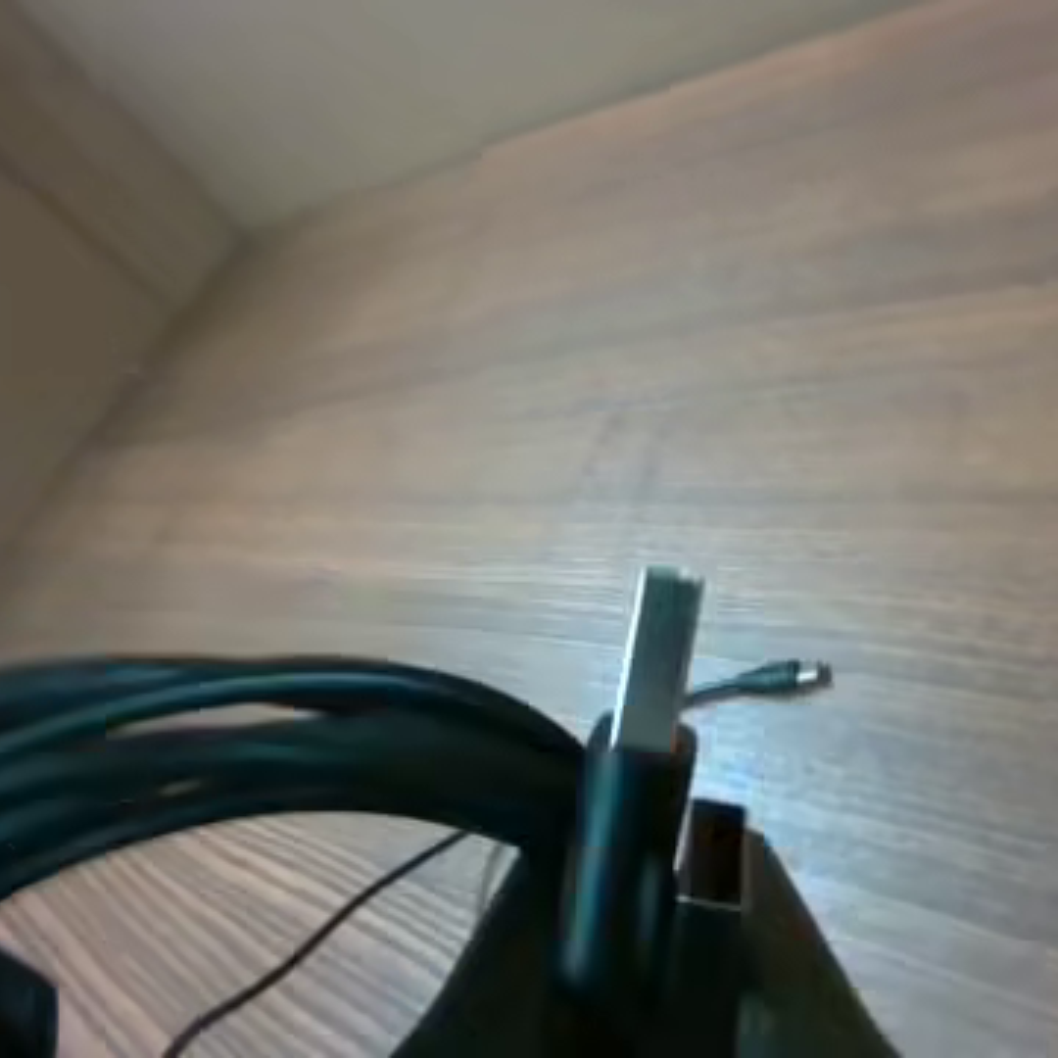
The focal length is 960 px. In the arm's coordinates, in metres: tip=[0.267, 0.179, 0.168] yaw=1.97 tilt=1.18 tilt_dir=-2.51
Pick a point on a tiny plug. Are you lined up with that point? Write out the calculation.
Tiny plug: at (780, 683)
Spot straight below the gripper: below the picture
Error right in the picture ≈ -0.056 m
Error up in the picture ≈ 0.130 m
Picture right, in the arm's axes = (cos(yaw), sin(yaw)) = (cos(1.97), sin(1.97)) = (-0.389, 0.921)
Picture up, in the arm's axes = (-sin(yaw), cos(yaw)) = (-0.921, -0.389)
Move = error right × picture right + error up × picture up = -0.056 × (-0.389, 0.921) + 0.130 × (-0.921, -0.389) = (-0.098, -0.102) m
Target = tip + move = (0.267, 0.179) + (-0.098, -0.102) = (0.169, 0.077) m
Distance to move = √((-0.098)² + (-0.102)²) = 0.141 m
Lined up (within 0.02 m)? 0.141 ≥ 0.02, so no
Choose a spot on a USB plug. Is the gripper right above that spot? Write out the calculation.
USB plug: at (662, 645)
Spot straight below the gripper: below the picture
Error right in the picture ≈ 0.014 m
Error up in the picture ≈ 0.009 m
Picture right, in the arm's axes = (cos(yaw), sin(yaw)) = (cos(1.97), sin(1.97)) = (-0.389, 0.921)
Picture up, in the arm's axes = (-sin(yaw), cos(yaw)) = (-0.921, -0.389)
Move = error right × picture right + error up × picture up = 0.014 × (-0.389, 0.921) + 0.009 × (-0.921, -0.389) = (-0.014, 0.009) m
Target = tip + move = (0.267, 0.179) + (-0.014, 0.009) = (0.253, 0.188) m
Distance to move = √((-0.014)² + 0.009²) = 0.017 m
Lined up (within 0.02 m)? 0.017 < 0.02, so yes
